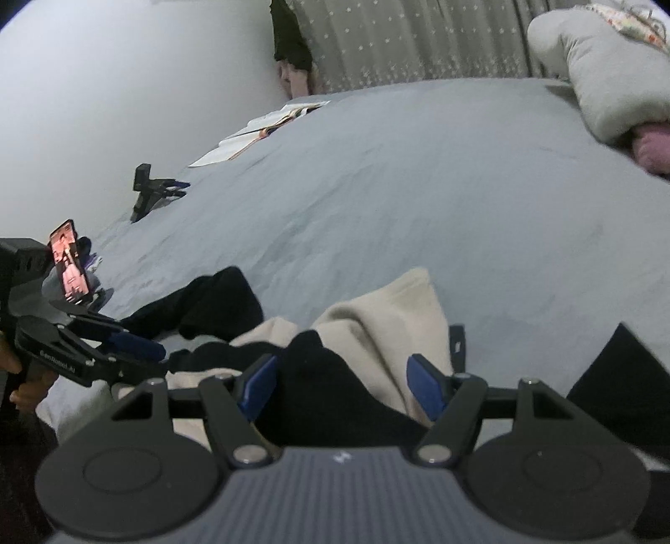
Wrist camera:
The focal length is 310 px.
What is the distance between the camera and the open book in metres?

1.121

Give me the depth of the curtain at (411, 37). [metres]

1.691

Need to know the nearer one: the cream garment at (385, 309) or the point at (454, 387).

point at (454, 387)

